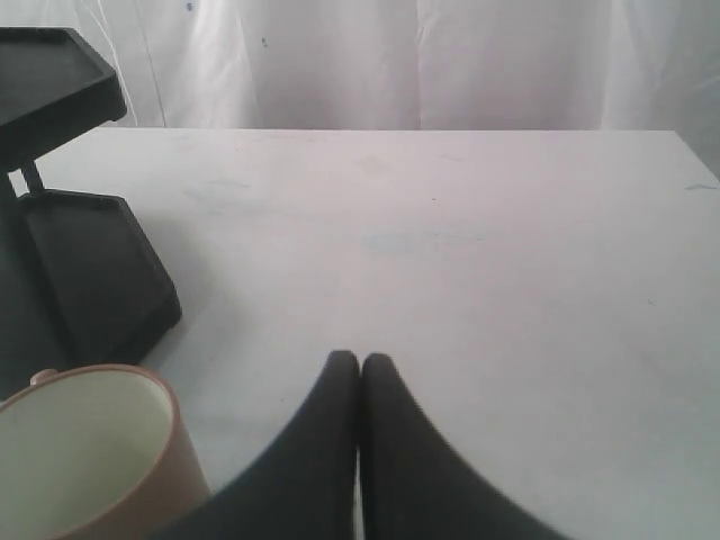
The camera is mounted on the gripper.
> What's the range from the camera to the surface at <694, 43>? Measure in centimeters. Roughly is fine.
67
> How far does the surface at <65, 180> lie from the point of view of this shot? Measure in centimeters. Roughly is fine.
67
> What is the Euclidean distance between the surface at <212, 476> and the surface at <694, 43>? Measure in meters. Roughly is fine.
0.71
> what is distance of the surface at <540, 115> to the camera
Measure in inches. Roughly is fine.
30
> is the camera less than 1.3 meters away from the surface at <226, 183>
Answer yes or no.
yes
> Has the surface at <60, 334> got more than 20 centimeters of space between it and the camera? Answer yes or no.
yes
